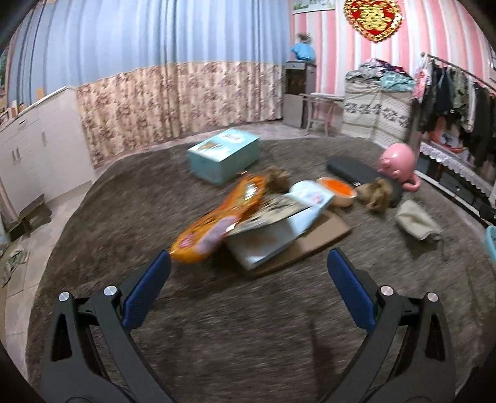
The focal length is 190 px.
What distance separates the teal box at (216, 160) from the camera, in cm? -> 27.0
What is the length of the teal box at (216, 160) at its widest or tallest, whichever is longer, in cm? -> 12.7
